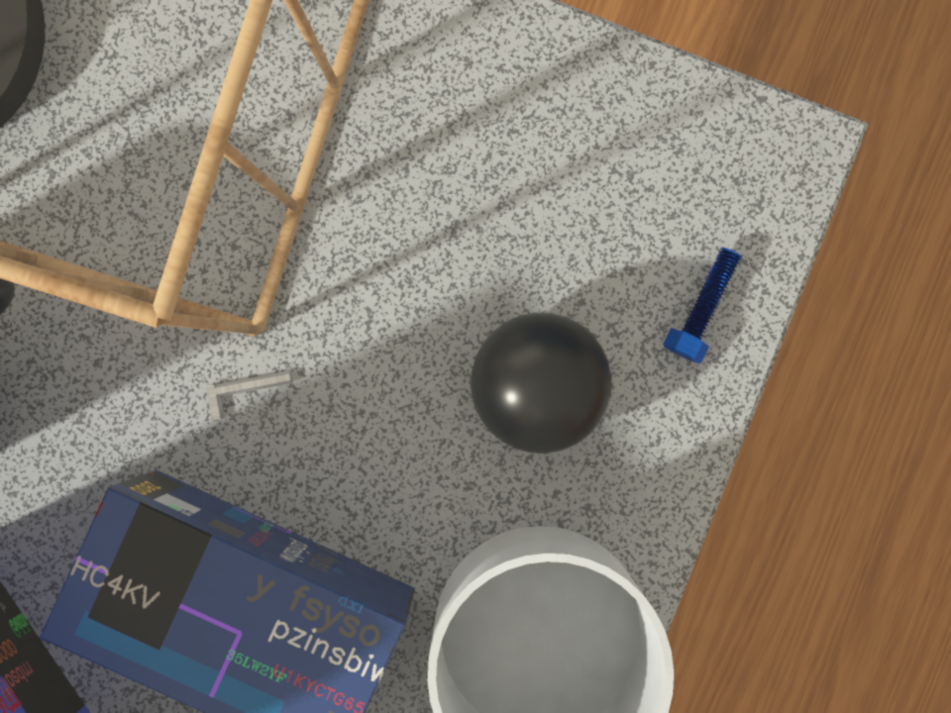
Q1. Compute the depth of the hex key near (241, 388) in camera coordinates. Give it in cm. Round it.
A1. 58 centimeters

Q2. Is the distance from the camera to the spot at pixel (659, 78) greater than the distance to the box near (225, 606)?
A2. yes

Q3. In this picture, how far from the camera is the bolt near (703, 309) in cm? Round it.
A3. 57 centimeters

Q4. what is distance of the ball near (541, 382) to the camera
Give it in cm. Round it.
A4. 53 centimeters

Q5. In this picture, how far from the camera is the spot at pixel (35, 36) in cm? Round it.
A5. 57 centimeters

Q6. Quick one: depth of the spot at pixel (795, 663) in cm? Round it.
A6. 144 centimeters

